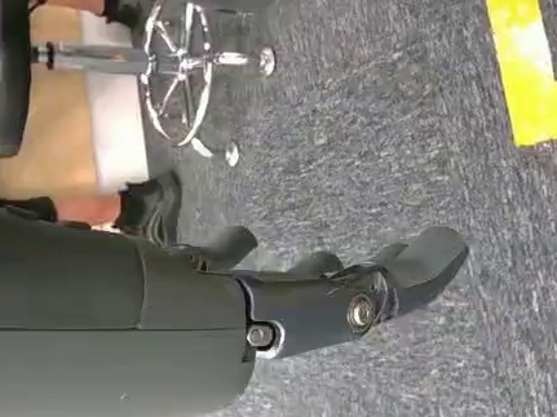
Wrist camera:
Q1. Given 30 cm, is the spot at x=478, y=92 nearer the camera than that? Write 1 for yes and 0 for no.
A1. 0

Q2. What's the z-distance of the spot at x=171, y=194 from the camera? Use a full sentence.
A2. In camera coordinates, the spot at x=171, y=194 has a depth of 123.6 cm.

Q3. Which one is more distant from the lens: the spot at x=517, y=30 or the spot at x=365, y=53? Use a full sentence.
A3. Looking at the spot at x=517, y=30 and the spot at x=365, y=53, the one further back is the spot at x=365, y=53.

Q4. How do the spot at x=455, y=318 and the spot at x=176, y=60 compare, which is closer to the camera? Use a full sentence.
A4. Comparing how far the spot at x=455, y=318 and the spot at x=176, y=60 are from the camera, the nearer is the spot at x=455, y=318.

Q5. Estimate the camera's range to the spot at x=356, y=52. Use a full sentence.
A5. Along the camera's viewing axis, the spot at x=356, y=52 is 76.8 cm out.

